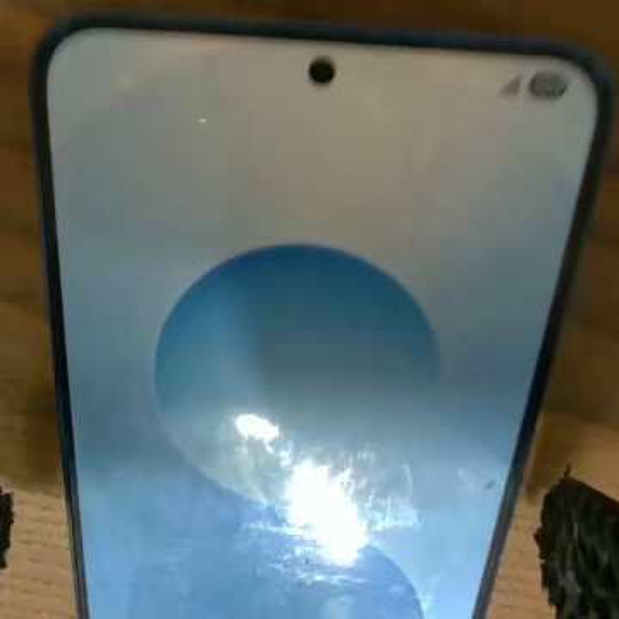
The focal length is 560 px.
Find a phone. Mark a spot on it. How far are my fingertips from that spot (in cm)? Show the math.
Where the fingertips would meet: at (273, 507), depth ≈ 9.5 cm
Phone: at (318, 183), depth ≈ 7.7 cm
Forward = object depth - fingertip depth = 7.7 - 9.5 = -1.8 cm
Right of the fingertips ≈ 0.6 cm
Down from the fingertips ≈ -5.1 cm
Distance = sqrt(forward^2 + right^2 + down^2) = sqrt((-1.8)^2 + 0.6^2 + (-5.1)^2) = 5.4 cm
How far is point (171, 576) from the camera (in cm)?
10.1
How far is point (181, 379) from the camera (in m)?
0.087
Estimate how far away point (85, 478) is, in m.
0.094
